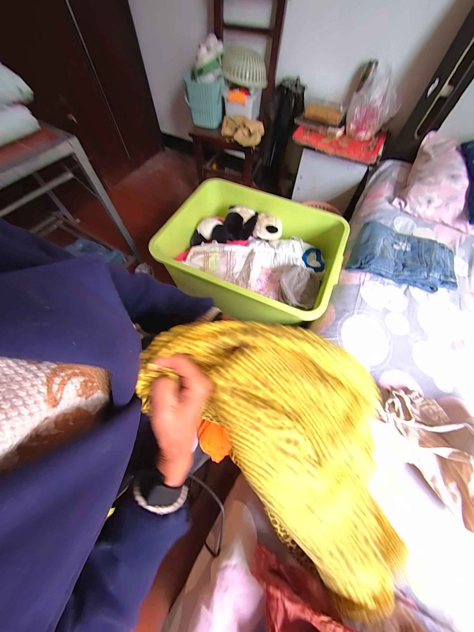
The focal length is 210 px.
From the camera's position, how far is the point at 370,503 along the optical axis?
0.307 m

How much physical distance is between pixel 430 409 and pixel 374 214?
68.6 centimetres

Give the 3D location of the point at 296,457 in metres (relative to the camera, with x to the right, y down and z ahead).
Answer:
(0.073, 0.173, 0.253)

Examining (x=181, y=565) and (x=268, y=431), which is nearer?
(x=268, y=431)

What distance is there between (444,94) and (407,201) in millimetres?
408

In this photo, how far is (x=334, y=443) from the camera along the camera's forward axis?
0.829ft

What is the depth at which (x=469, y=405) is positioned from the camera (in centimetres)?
50.3

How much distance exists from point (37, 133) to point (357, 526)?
1151 mm

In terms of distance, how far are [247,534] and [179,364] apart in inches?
16.09

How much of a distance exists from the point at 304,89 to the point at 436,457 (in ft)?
5.058

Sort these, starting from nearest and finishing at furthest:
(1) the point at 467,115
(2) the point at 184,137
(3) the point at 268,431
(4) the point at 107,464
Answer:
1. (4) the point at 107,464
2. (3) the point at 268,431
3. (1) the point at 467,115
4. (2) the point at 184,137

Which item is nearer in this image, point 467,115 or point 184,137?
point 467,115

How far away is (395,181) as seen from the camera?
2.823 ft

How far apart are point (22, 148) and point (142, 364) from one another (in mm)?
792

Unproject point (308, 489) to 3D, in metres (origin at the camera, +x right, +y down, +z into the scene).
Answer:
(0.088, 0.213, 0.253)

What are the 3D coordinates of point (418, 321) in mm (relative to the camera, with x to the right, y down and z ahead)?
(537, 15, 611)

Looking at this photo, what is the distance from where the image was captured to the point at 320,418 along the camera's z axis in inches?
10.01

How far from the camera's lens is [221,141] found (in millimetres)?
1011

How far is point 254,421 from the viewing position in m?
0.249

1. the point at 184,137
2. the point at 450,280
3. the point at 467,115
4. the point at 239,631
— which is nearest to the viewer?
the point at 239,631

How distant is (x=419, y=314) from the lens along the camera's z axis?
2.035 feet

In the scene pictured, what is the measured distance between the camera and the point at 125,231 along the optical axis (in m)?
0.927

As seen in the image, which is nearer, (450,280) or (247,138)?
(450,280)
